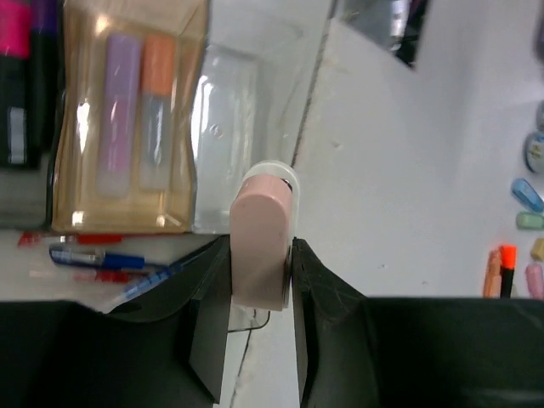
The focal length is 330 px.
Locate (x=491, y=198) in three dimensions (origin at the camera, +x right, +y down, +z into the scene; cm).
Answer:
(32.1, -0.9, 48.9)

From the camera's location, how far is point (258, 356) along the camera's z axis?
32.7 cm

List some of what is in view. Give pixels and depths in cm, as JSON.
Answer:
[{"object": "eraser", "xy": [262, 212], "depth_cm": 12.0}]

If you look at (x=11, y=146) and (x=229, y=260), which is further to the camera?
(x=11, y=146)

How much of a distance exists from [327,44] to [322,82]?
3.9cm

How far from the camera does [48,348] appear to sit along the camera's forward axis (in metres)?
0.03

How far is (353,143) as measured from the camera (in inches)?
14.23

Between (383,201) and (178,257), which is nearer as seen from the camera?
(178,257)

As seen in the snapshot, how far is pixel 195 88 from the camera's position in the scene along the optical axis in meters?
0.23

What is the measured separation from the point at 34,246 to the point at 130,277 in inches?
2.73

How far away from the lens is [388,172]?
0.39m

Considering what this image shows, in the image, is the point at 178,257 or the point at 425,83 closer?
the point at 178,257

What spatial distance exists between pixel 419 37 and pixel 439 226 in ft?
0.78

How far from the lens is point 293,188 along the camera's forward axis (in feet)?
0.48

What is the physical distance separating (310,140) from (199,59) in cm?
14.6

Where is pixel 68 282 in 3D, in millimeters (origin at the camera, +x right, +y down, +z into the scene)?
(-155, 59, 247)

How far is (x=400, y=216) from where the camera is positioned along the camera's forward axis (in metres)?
0.40

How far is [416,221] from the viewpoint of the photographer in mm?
417
